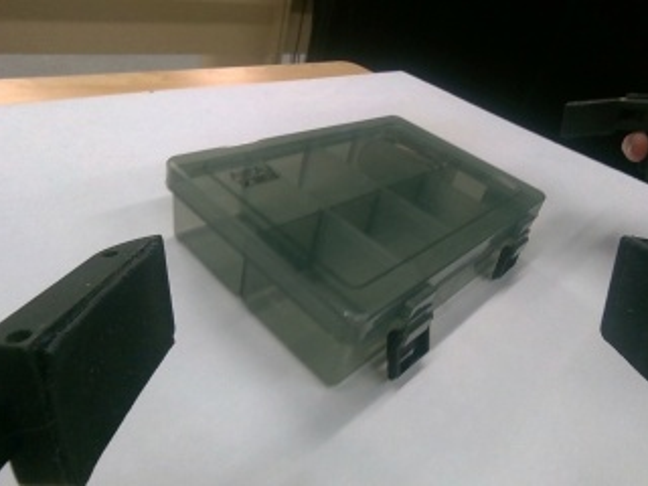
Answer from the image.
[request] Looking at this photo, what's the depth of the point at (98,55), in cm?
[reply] ~139.9 cm.
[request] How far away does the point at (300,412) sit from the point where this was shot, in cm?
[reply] ~17.6 cm.
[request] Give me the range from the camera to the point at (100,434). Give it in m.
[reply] ~0.068 m.
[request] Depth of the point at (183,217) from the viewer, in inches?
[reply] ~9.0 in.
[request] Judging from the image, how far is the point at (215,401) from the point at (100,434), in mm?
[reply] ~109 mm.
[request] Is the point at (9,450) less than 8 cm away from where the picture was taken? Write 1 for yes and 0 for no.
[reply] 1
